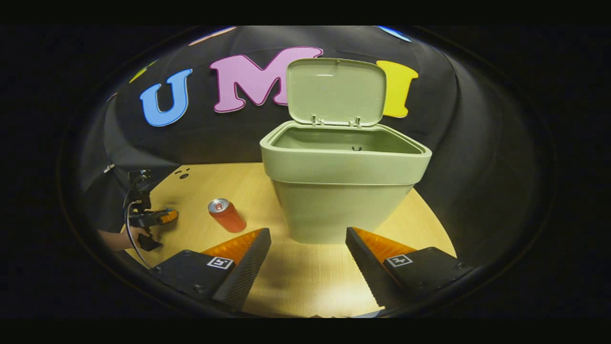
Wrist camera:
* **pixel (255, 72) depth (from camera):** 13.3in
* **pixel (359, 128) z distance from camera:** 11.5in
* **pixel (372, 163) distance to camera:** 5.1in
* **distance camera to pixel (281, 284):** 9.2in
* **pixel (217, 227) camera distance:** 14.4in
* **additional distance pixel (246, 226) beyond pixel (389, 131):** 5.2in
